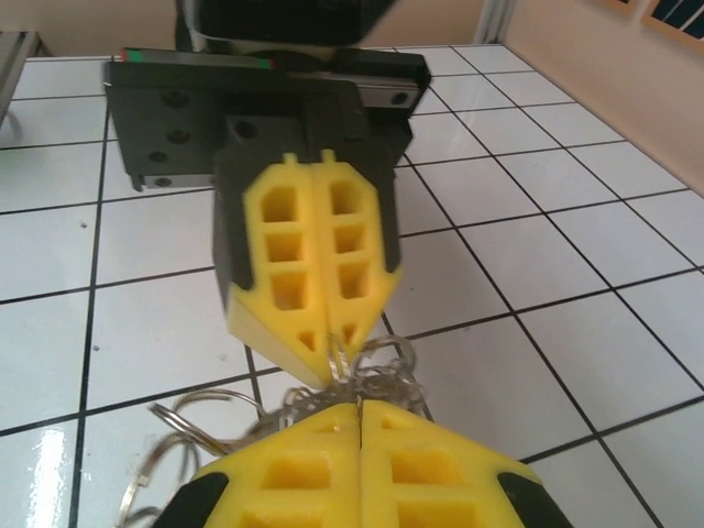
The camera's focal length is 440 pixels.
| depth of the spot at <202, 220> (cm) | 37.3 |
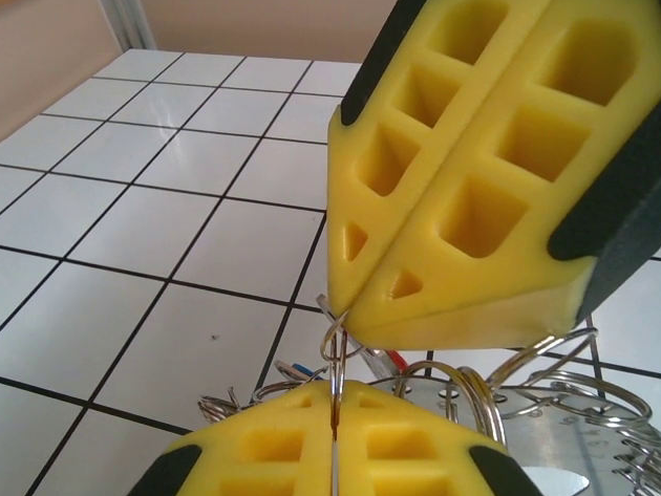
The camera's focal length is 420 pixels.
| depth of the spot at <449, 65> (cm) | 6.5 |
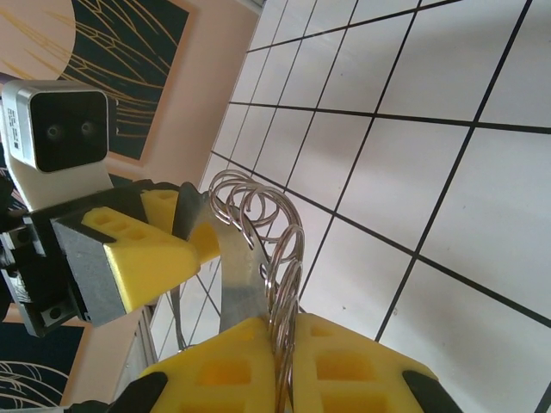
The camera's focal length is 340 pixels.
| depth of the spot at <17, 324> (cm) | 67.7 |
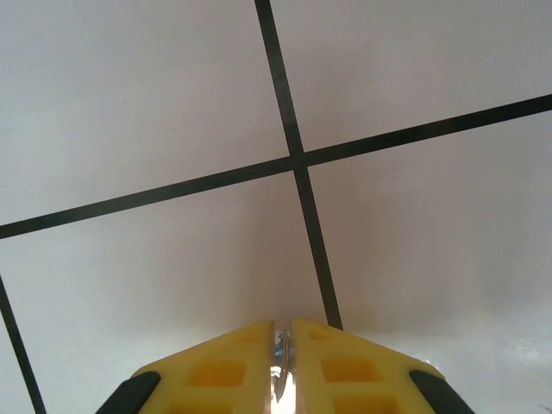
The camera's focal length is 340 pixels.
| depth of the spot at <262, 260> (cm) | 9.9 |
